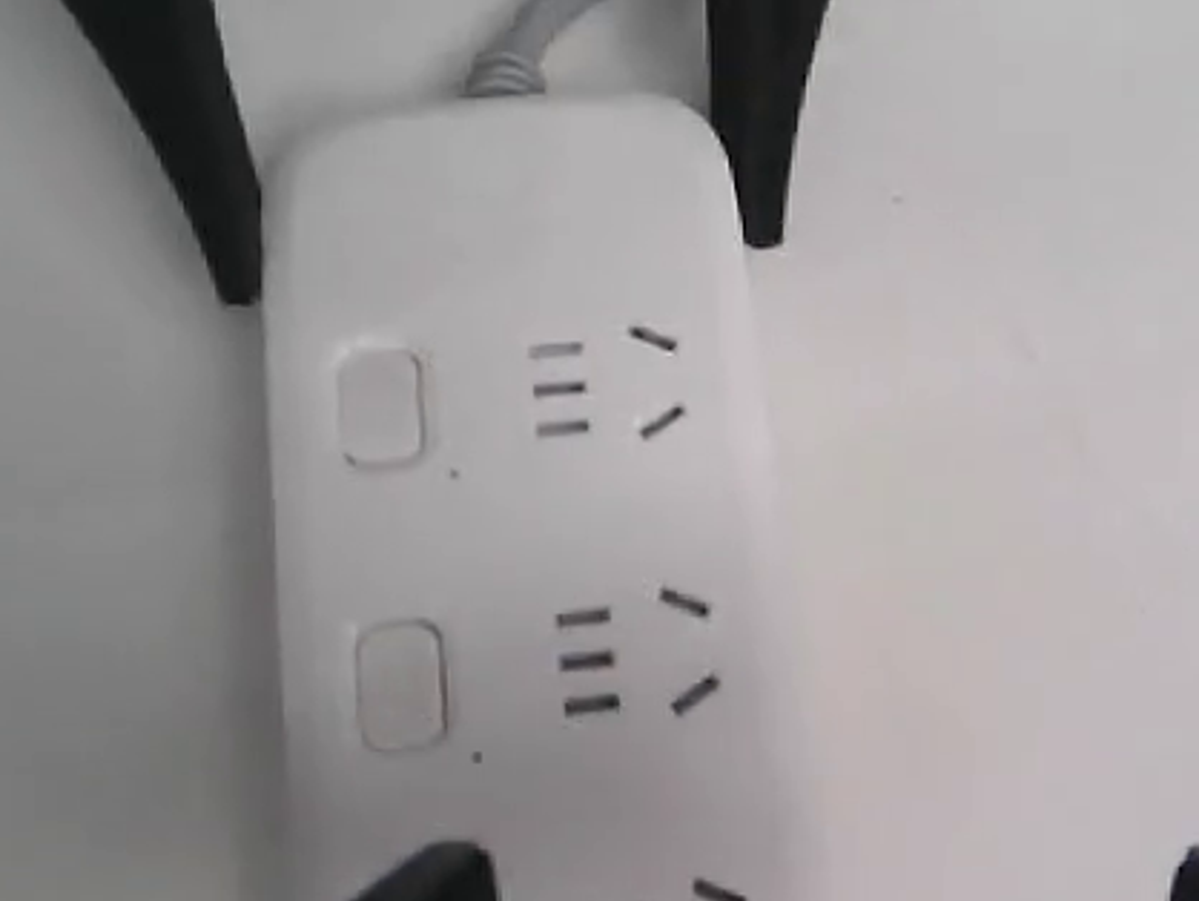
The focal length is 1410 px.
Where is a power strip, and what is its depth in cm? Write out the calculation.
Location: (532, 647)
Edge pixels: (287, 765), (793, 724)
Size in the image = √((793 − 287)² + (765 − 724)²) = 508 px
Physical size ≈ 6.8 cm
Distance = focal length × physical size ÷ size in the image = 1410 × 6.8 ÷ 508 = 18.9 cm
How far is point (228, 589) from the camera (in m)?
0.22
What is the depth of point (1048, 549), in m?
0.23
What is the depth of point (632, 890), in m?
0.19
